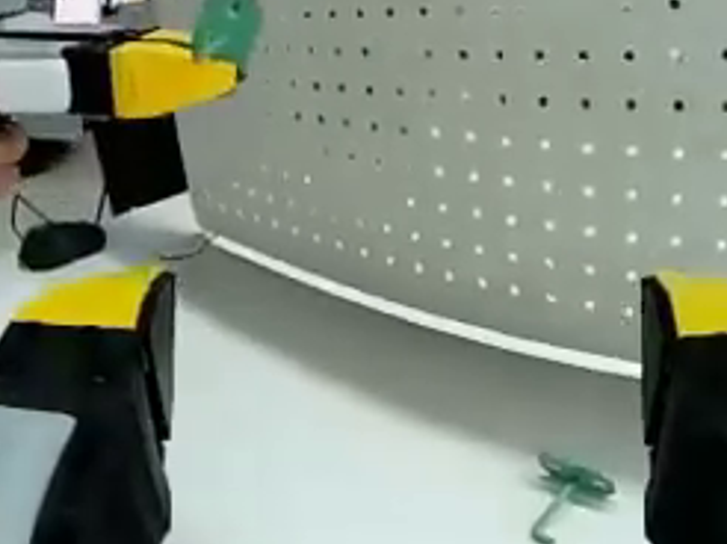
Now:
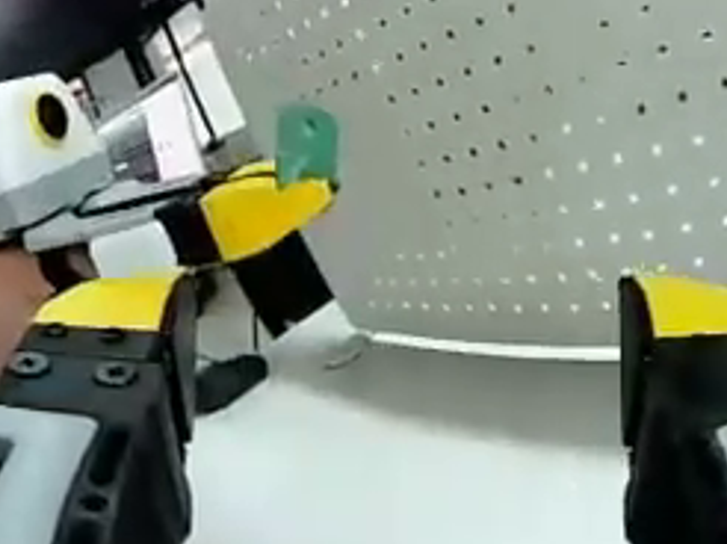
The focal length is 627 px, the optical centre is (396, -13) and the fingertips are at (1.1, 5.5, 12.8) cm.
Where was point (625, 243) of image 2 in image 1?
[485, 222]
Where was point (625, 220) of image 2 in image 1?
[493, 200]
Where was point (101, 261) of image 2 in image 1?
out of view
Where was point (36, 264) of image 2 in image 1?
out of view
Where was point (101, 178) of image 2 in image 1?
[16, 3]
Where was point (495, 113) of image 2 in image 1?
[403, 60]
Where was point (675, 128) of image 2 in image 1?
[568, 130]
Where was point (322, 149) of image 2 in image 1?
[241, 36]
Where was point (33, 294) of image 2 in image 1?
out of view
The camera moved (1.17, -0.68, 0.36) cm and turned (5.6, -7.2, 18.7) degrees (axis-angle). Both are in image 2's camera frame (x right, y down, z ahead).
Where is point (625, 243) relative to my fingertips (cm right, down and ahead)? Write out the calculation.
Match in image 1: (485, 222)
Lens distortion: too large to triangulate
Depth by eye ≈ 34.0 cm
Right of the camera ≈ 13.9 cm
Down from the camera ≈ 15.6 cm
Offset = (right, down, depth) - fingertips = (13.9, 15.6, 34.0) - (1.1, 5.5, 12.8) = (12.8, 10.1, 21.2) cm
Between the fingers? no
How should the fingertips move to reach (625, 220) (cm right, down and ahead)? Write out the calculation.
Match in image 1: (493, 200)
Lens distortion: too large to triangulate
Depth by eye ≈ 33.6 cm
Right of the camera ≈ 13.5 cm
Down from the camera ≈ 13.8 cm
Offset = (right, down, depth) - fingertips = (13.5, 13.8, 33.6) - (1.1, 5.5, 12.8) = (12.4, 8.3, 20.8) cm
Between the fingers? no
